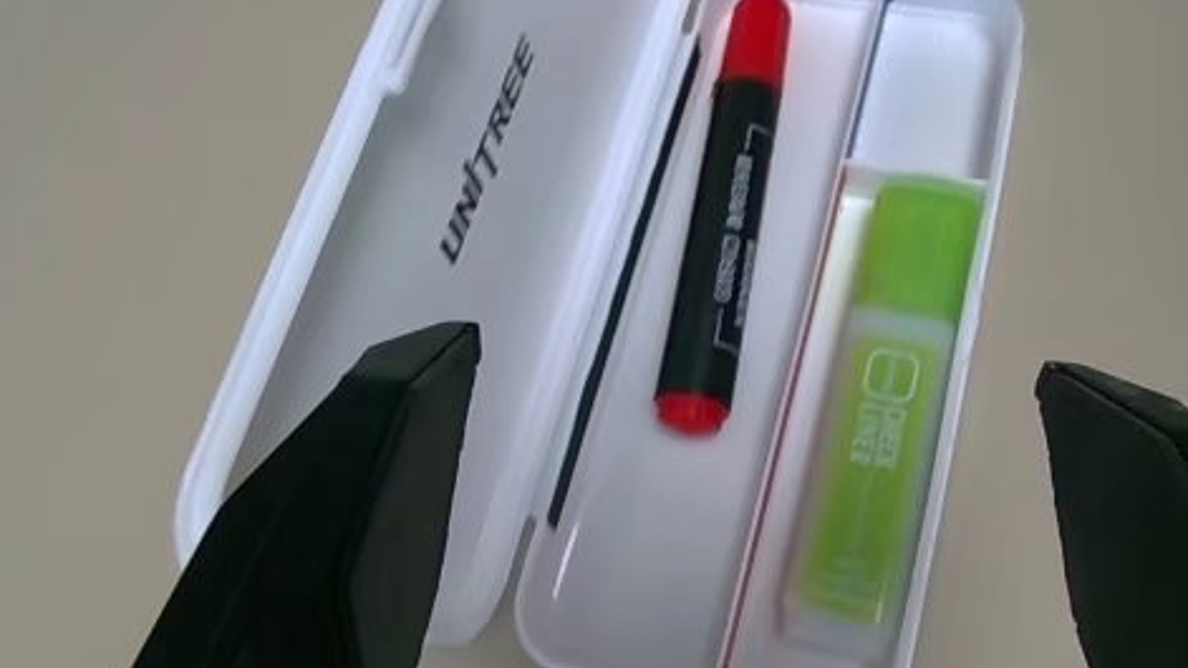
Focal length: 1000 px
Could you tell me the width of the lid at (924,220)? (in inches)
approximately 1.0 in
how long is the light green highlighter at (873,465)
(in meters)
approximately 0.115 m
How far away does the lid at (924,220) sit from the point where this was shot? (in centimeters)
approximately 24.1 cm
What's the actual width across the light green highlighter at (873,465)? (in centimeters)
approximately 2.4 cm
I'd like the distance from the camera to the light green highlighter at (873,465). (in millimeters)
approximately 222 mm
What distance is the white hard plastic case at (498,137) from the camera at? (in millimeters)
approximately 215 mm
